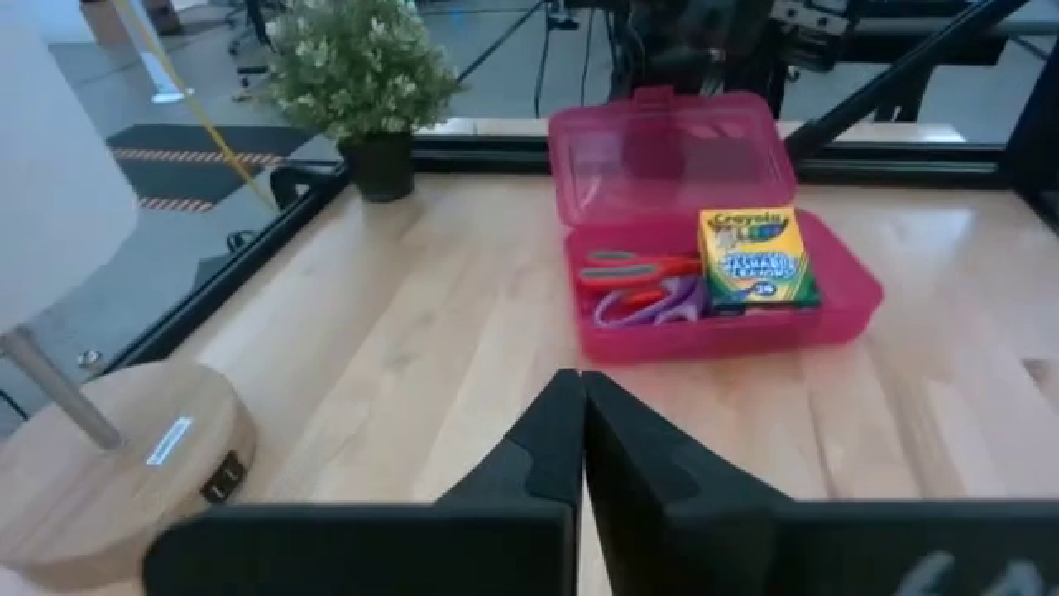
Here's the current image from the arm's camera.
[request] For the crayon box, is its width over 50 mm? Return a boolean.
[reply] True
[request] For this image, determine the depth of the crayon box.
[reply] 390 mm, roughly.
